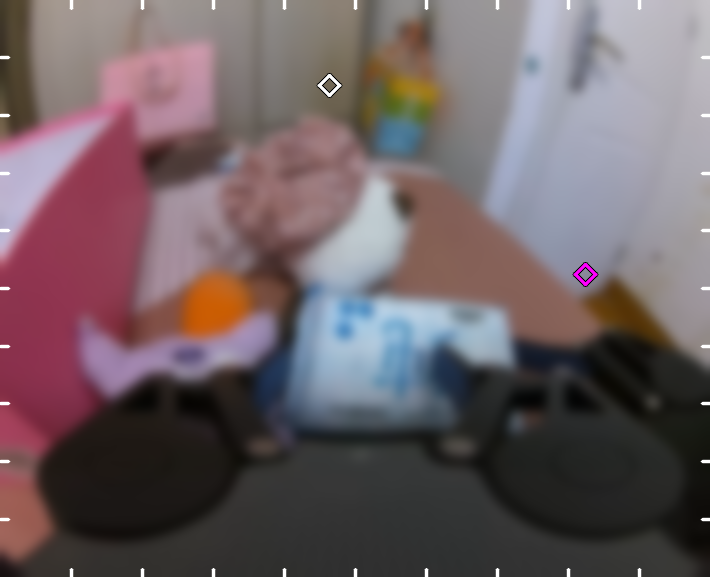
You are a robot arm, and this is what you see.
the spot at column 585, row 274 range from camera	109 cm
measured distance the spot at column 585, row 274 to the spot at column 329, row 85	119 cm
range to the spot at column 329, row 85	98 cm
